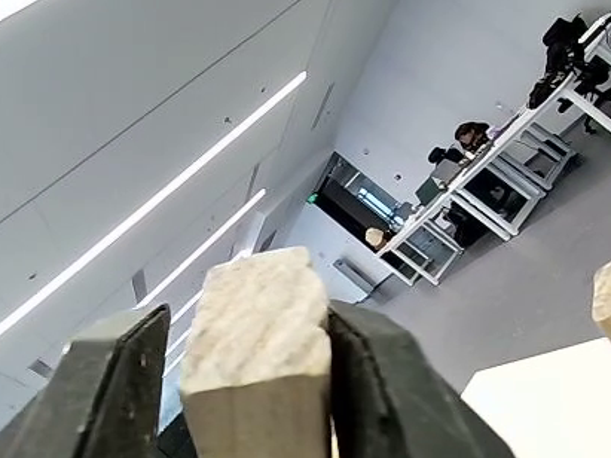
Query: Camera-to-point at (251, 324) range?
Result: About 3.4 inches
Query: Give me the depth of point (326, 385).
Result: About 3.0 inches
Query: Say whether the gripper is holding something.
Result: Yes
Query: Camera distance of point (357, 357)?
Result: About 2.9 inches
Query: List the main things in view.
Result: Gripper fingers, pale block, tables, ceiling lights, doorway
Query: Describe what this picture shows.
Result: A tilted view of a large white room shows a pale, rough-textured block between dark gripper fingers, with cluttered white-framed tables along the far wall and long strip lights overhead.
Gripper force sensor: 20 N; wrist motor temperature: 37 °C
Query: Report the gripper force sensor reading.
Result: 20 N
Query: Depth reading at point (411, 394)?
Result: About 2.5 inches
